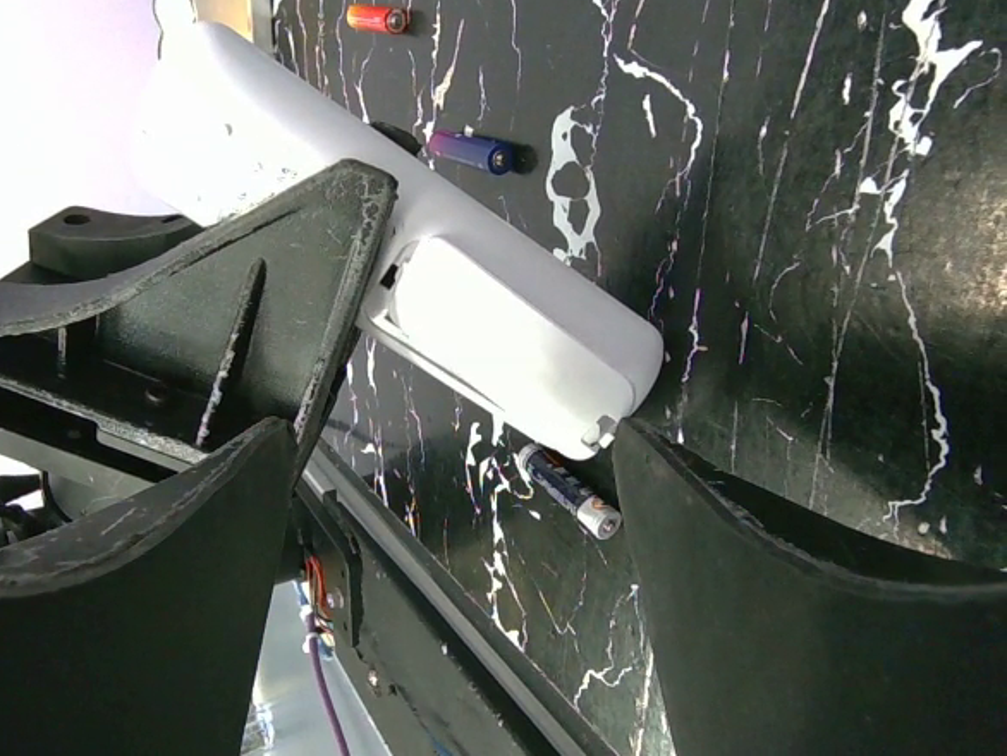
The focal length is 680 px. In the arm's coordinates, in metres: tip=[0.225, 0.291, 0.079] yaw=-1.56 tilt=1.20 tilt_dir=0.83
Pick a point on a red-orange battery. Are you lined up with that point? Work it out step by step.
Red-orange battery: at (372, 18)
Spot straight below the gripper: (549, 422)
Gap right in the picture ≈ -0.158 m
Gap up in the picture ≈ 0.134 m
Picture right, in the arm's axes = (cos(yaw), sin(yaw)) = (cos(-1.56), sin(-1.56)) = (0.011, -1.000)
Picture up, in the arm's axes = (-sin(yaw), cos(yaw)) = (1.000, 0.011)
Move = gap right × picture right + gap up × picture up = -0.158 × (0.011, -1.000) + 0.134 × (1.000, 0.011) = (0.132, 0.159) m
Goal = tip + move = (0.225, 0.291) + (0.132, 0.159) = (0.357, 0.450) m
Length of the move = √(0.132² + 0.159²) = 0.207 m
Lined up (within 0.02 m)? 0.207 ≥ 0.02, so no
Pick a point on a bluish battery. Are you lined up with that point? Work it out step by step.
Bluish battery: at (482, 153)
Spot straight below the gripper: (549, 422)
Gap right in the picture ≈ -0.075 m
Gap up in the picture ≈ 0.070 m
Picture right, in the arm's axes = (cos(yaw), sin(yaw)) = (cos(-1.56), sin(-1.56)) = (0.011, -1.000)
Picture up, in the arm's axes = (-sin(yaw), cos(yaw)) = (1.000, 0.011)
Move = gap right × picture right + gap up × picture up = -0.075 × (0.011, -1.000) + 0.070 × (1.000, 0.011) = (0.069, 0.076) m
Goal = tip + move = (0.225, 0.291) + (0.069, 0.076) = (0.294, 0.367) m
Length of the move = √(0.069² + 0.076²) = 0.103 m
Lined up (within 0.02 m)? 0.103 ≥ 0.02, so no
